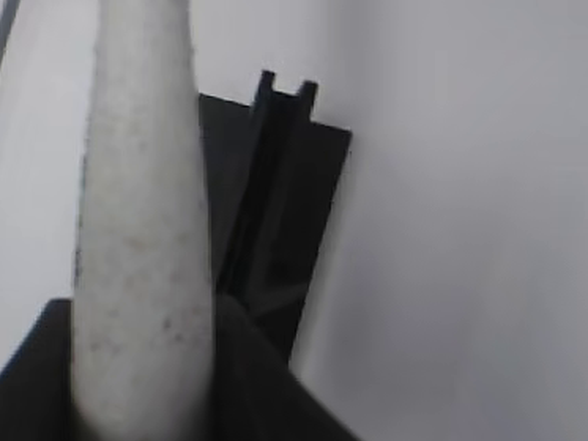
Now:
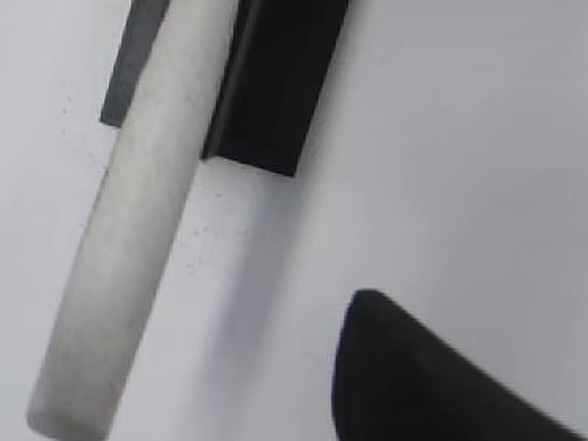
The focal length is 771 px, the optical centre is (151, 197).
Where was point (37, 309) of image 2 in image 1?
out of view
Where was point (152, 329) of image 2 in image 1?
out of view
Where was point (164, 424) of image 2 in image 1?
out of view
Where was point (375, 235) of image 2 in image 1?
out of view
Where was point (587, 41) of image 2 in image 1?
[488, 336]
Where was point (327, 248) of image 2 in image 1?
out of view
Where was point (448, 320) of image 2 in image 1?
out of view
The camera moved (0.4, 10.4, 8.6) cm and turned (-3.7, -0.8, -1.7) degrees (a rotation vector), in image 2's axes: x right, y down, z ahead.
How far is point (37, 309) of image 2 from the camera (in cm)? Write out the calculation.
Same point in image 1: out of view, so can't triangulate
Depth ≈ 31.6 cm
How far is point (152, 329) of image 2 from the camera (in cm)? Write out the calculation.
Same point in image 1: out of view, so can't triangulate
Depth ≈ 31.1 cm
